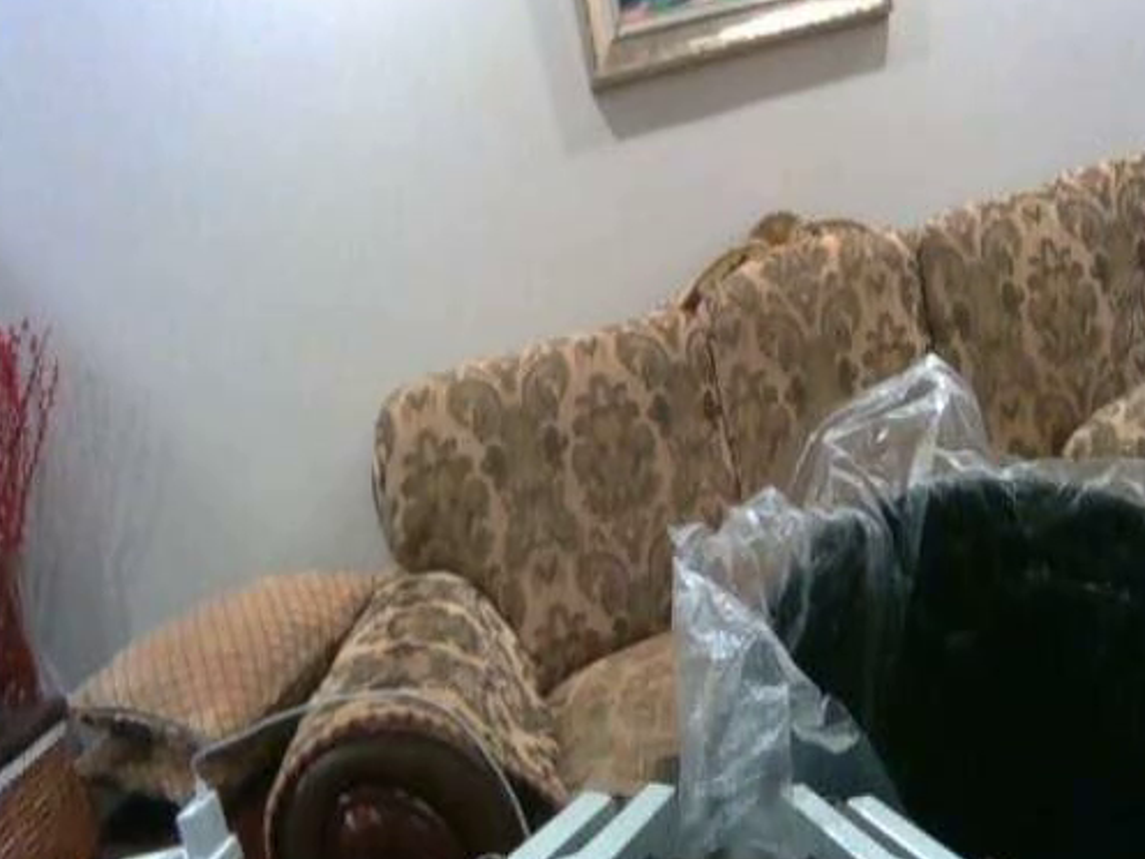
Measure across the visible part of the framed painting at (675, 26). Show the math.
True size: about 66.0 cm
Edges: (582, 26), (841, 26)
Size in the image = 841 - 582 = 259 px
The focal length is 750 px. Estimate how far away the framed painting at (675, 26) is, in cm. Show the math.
Depth = focal length * true size / size in the image = 750 * 66.0 / 259 = 191.1 cm
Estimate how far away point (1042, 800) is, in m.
0.312
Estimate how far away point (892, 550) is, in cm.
29.3
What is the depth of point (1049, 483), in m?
0.307
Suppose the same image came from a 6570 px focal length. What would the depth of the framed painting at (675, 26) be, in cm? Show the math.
Depth = focal length * true size / size in the image = 6570 * 66.0 / 259 = 1674.2 cm
